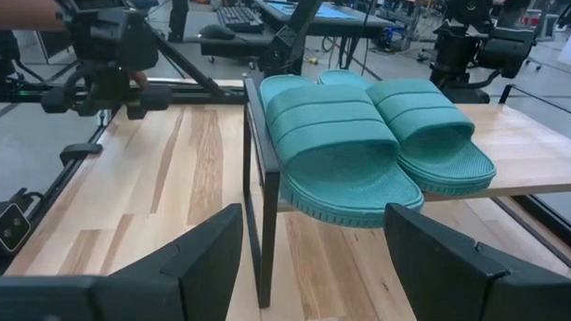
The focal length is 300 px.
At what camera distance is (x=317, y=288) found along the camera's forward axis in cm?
33.8

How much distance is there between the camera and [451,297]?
0.069 m

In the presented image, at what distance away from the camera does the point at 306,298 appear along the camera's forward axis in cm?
32.6

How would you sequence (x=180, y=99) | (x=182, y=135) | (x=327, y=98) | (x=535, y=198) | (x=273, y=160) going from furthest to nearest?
(x=180, y=99)
(x=182, y=135)
(x=535, y=198)
(x=327, y=98)
(x=273, y=160)

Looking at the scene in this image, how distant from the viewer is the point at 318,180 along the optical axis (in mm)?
227

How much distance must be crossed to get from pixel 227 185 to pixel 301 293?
8.46 inches

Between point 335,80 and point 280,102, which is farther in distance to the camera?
point 335,80

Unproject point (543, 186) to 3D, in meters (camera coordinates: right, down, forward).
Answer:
(0.249, 0.025, 0.286)

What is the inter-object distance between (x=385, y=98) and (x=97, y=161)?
0.468 m

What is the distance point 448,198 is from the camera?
0.880ft

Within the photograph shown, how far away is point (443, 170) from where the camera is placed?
25.4 cm

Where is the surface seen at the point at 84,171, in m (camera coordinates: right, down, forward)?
(-0.324, 0.017, 0.479)

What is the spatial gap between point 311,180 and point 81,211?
35.3 centimetres

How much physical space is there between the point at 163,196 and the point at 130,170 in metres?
0.095

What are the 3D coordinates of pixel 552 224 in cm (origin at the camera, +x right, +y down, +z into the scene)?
(39.9, 9.5, 44.3)

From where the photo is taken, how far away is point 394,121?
0.265 metres

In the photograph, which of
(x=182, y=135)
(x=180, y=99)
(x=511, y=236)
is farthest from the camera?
(x=180, y=99)

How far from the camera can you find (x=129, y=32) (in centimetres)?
38.8

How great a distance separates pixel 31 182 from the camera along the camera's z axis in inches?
17.69

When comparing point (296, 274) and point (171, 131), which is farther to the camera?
point (171, 131)

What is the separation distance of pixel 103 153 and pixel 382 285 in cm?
49.2

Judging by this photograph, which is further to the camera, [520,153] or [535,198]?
[535,198]

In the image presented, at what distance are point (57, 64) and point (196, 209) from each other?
12.563 feet
